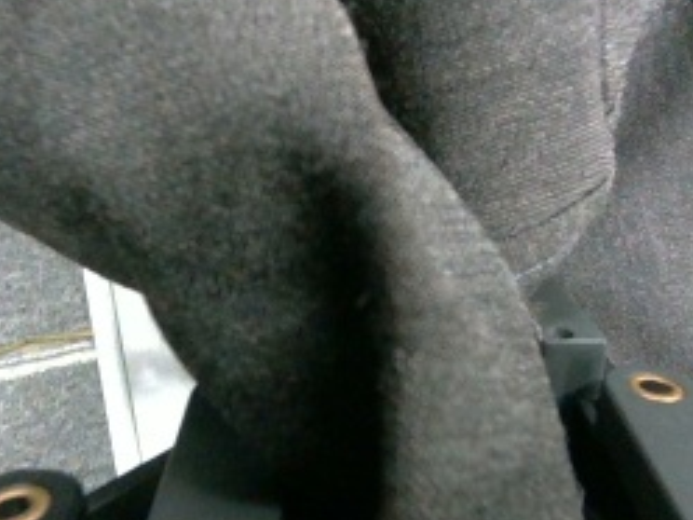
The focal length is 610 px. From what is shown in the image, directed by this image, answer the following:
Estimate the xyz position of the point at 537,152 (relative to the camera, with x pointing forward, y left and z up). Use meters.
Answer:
(0.073, -0.023, 0.013)

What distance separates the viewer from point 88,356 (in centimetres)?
79.9

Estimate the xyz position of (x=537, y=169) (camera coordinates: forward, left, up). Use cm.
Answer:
(7.3, -2.3, 1.1)

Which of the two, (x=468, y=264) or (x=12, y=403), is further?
(x=12, y=403)

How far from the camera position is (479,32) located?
0.064 metres

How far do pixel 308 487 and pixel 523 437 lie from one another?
0.92 inches

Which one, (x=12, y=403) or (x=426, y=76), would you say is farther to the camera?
(x=12, y=403)

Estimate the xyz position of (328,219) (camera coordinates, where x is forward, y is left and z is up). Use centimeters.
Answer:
(5.8, 0.2, 0.4)

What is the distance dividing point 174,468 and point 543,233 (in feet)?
0.169

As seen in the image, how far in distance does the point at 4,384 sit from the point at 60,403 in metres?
0.069

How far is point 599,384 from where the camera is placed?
0.075 m

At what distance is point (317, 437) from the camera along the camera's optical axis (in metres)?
0.063

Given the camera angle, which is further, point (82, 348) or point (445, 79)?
point (82, 348)

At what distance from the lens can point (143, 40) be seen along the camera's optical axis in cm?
5.4

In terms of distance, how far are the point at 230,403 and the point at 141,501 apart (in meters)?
0.021

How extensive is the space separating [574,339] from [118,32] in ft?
0.200

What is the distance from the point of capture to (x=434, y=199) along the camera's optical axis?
5.7cm

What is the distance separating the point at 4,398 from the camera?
29.68 inches

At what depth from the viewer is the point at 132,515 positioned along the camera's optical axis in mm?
71

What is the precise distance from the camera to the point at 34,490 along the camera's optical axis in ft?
0.207
